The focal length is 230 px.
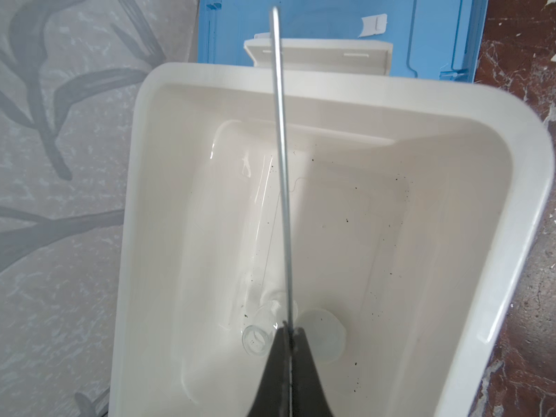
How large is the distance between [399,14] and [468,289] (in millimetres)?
272

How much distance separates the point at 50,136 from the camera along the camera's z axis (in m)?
0.29

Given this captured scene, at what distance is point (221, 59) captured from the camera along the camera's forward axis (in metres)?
0.34

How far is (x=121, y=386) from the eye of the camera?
0.710ft

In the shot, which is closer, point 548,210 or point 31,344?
point 548,210

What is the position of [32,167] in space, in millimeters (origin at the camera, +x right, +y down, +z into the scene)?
(-278, -44, 284)

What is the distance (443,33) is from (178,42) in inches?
14.31

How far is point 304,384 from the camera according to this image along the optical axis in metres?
0.07

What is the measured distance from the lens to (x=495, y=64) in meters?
0.21

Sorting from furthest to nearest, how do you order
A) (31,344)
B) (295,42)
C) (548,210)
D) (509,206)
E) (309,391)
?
(31,344)
(548,210)
(295,42)
(509,206)
(309,391)

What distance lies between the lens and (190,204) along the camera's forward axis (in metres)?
0.23

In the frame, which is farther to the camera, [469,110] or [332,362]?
[332,362]

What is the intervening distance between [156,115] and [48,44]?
0.652 ft

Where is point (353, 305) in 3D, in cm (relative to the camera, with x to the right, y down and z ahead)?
(9.5, 11.4, 28.7)

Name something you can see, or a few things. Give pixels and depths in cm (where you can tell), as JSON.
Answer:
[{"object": "thin grey rod", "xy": [281, 162]}, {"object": "small clear beaker", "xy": [258, 337]}, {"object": "small white round dish", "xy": [320, 335], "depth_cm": 29.3}]

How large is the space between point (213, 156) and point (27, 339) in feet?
1.16

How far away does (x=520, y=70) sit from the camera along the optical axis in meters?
0.21

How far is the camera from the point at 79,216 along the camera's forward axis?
0.34 metres
